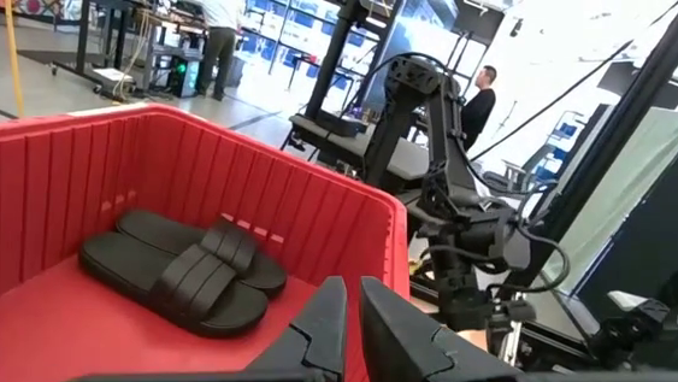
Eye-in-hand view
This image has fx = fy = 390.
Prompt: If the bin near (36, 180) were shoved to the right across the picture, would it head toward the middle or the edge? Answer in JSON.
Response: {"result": "the middle"}

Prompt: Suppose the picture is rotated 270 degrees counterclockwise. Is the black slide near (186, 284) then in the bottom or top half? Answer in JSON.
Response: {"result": "top"}

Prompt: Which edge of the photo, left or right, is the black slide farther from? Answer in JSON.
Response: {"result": "right"}

